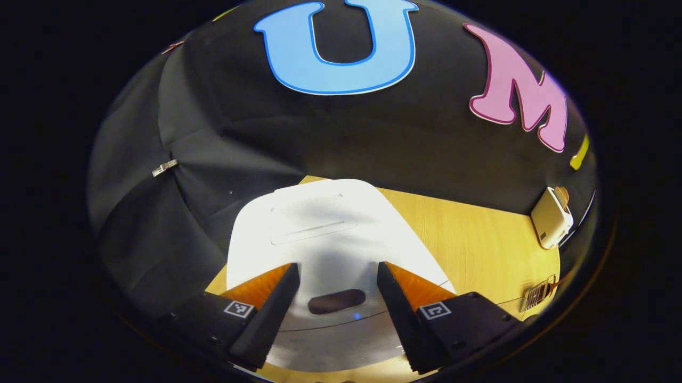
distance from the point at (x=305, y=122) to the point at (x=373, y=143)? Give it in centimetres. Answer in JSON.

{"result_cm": 17.4}

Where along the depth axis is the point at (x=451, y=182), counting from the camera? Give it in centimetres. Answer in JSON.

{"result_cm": 40.5}

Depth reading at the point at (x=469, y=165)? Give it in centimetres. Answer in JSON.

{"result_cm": 33.0}

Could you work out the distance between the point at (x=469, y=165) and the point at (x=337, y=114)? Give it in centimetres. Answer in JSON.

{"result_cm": 34.7}

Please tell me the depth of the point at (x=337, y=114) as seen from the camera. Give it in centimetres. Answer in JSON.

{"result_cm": 33.0}

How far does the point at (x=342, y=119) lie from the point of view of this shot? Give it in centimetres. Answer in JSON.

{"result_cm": 34.1}

